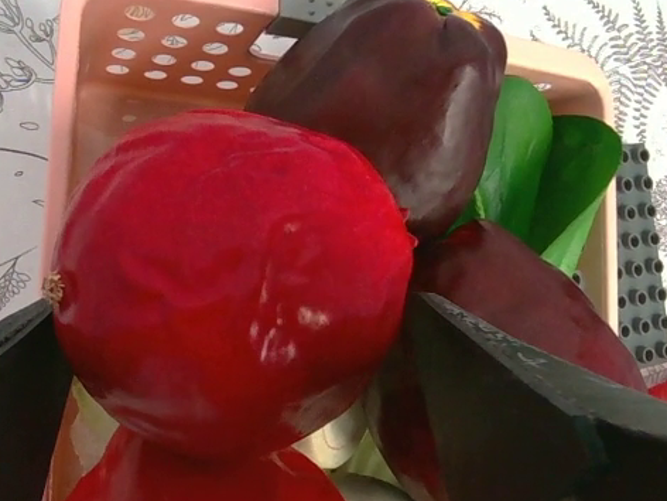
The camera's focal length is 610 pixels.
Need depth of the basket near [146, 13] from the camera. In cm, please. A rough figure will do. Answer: 18 cm
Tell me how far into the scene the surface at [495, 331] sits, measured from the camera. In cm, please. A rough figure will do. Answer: 12 cm
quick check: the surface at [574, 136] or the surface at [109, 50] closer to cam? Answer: The surface at [109, 50]
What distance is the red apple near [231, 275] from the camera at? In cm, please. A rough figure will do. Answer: 10 cm
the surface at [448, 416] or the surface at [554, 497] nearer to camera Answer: The surface at [554, 497]
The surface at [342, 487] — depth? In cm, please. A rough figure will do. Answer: 18 cm
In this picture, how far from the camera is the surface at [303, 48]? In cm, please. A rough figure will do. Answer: 17 cm
